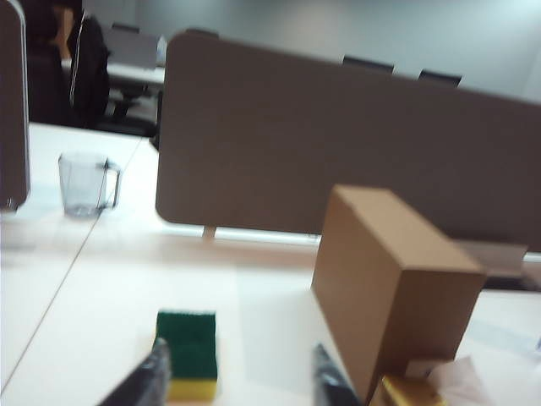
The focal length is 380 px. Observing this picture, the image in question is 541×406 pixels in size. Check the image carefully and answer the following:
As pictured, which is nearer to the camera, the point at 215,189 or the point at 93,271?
the point at 93,271

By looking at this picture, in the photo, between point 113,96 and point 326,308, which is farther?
point 113,96

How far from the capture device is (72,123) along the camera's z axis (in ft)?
7.865

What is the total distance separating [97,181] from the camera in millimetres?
691

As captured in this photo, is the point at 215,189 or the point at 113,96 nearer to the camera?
the point at 215,189

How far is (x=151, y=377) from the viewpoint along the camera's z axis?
0.281 ft

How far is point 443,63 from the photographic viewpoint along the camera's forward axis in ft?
13.565

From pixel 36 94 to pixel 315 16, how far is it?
294.4cm

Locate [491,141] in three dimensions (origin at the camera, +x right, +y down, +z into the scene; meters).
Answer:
(0.422, -0.123, 0.762)

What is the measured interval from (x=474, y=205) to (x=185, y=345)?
2.185 feet

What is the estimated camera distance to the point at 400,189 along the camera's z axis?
0.760 m

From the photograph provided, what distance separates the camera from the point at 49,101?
2.092 meters

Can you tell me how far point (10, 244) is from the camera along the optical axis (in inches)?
23.29

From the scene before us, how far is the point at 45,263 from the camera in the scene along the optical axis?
0.562 meters

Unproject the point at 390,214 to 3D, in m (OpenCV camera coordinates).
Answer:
(0.145, 0.013, 0.490)

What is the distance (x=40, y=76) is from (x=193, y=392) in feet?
6.888

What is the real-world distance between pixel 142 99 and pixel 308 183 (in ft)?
9.644
